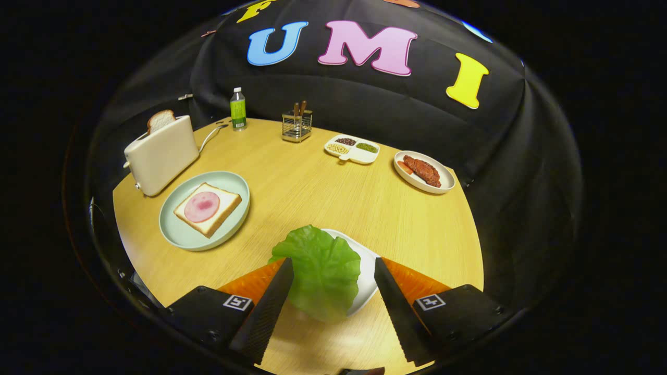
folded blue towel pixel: not in frame
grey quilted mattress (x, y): not in view
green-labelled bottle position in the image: (238, 108)
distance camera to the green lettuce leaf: 18 centimeters
